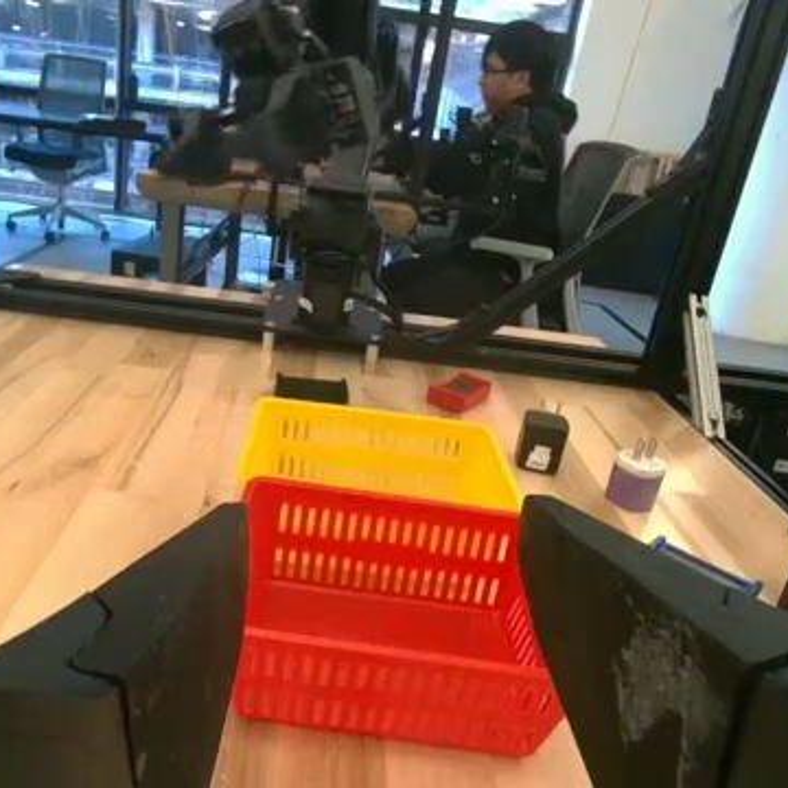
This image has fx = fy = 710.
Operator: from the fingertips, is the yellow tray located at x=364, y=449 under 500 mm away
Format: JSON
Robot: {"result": true}
